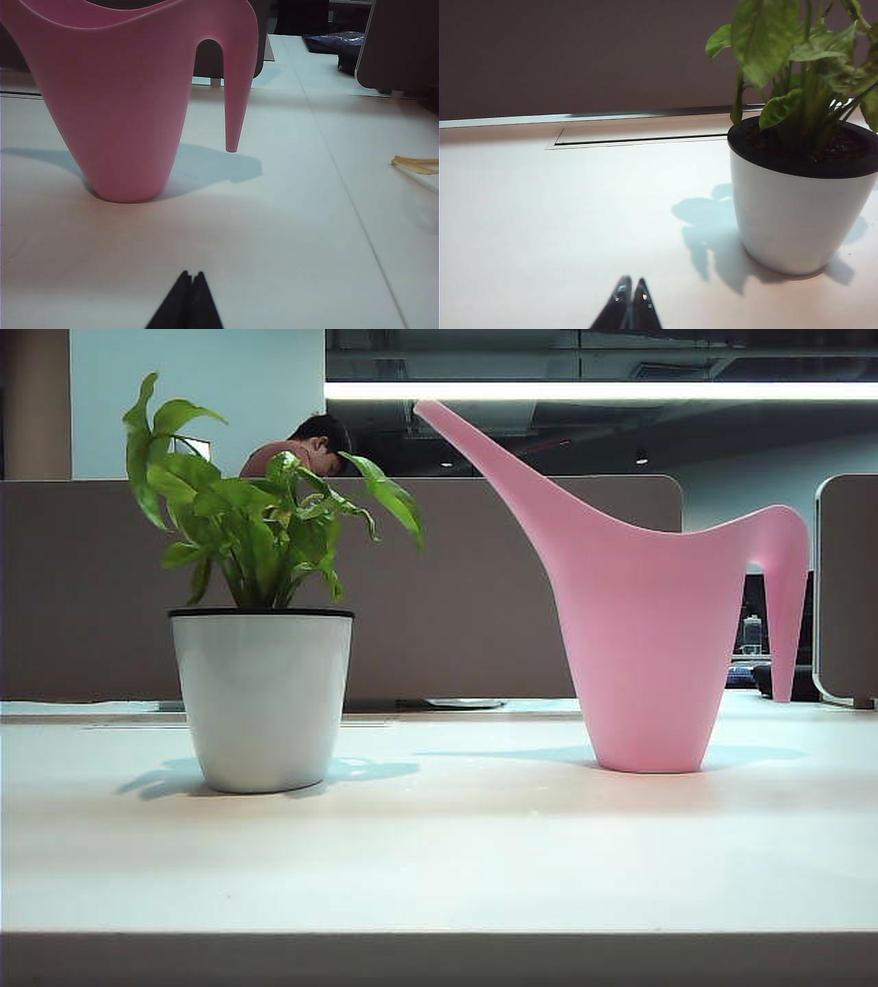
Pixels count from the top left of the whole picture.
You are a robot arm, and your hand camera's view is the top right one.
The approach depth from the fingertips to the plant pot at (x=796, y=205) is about 137 millimeters.
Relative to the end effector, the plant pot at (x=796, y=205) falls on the right.
